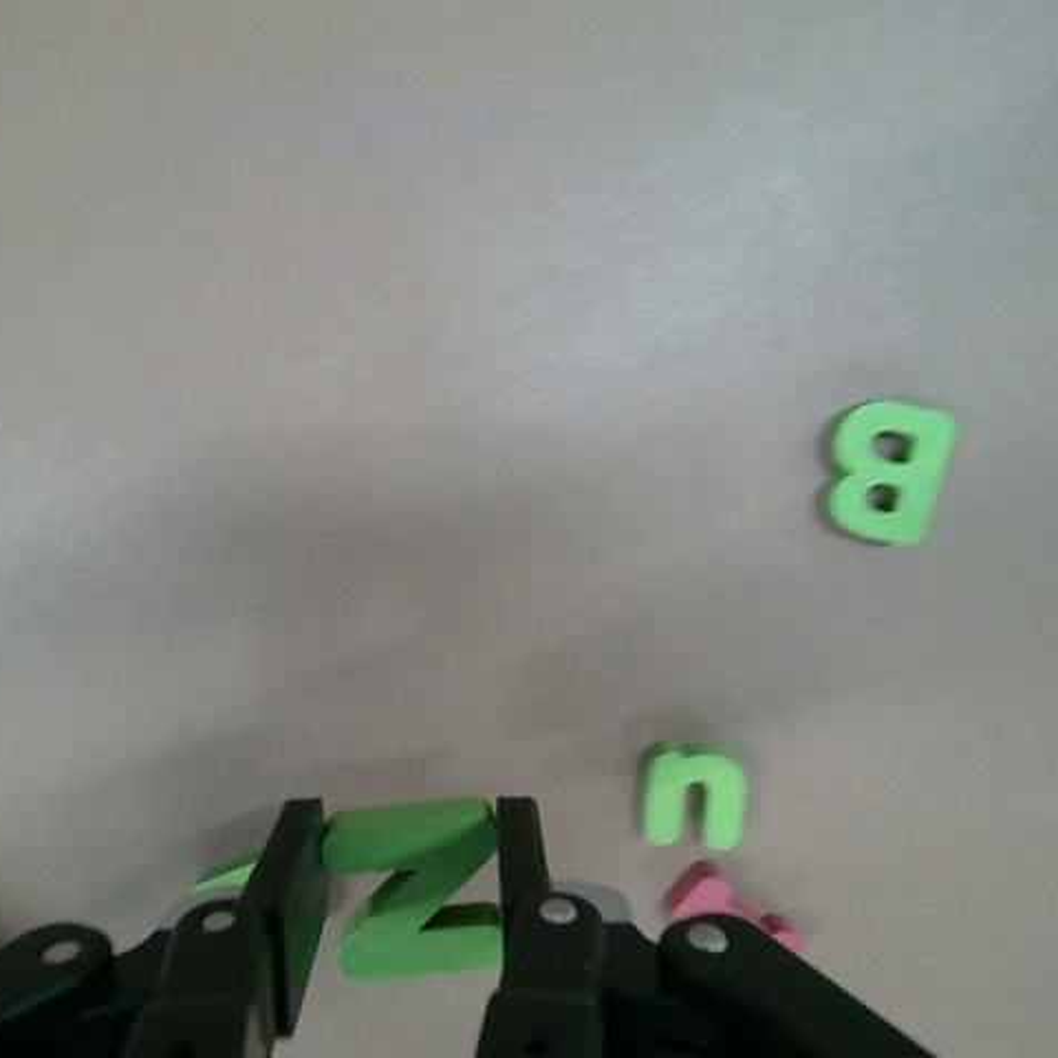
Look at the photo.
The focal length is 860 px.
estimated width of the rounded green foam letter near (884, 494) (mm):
25
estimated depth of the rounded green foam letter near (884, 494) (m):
0.198
